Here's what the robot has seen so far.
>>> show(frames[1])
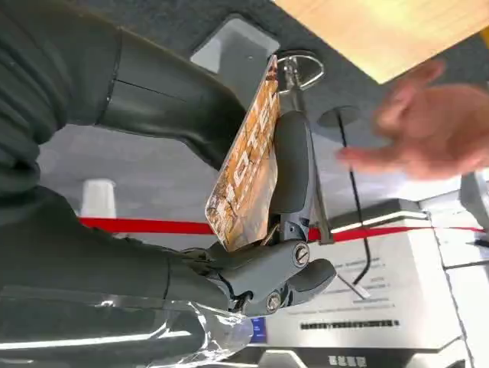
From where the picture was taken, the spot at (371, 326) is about 4.93 meters away.
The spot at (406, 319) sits 4.60 meters from the camera.
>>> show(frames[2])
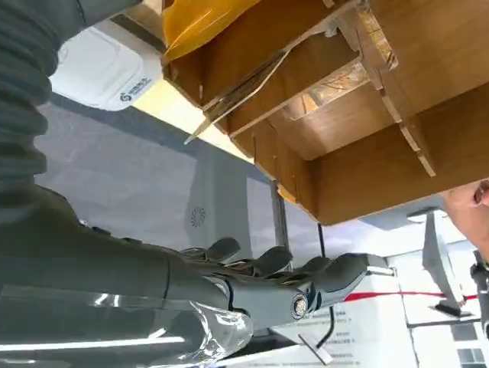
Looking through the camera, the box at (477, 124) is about 0.21 meters away.
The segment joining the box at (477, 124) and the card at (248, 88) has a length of 0.16 meters.
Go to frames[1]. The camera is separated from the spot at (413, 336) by 4.49 meters.
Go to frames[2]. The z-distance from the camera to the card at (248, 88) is 0.19 meters.
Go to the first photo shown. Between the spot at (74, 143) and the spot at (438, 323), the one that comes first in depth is the spot at (74, 143).
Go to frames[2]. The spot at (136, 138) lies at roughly 1.72 meters from the camera.
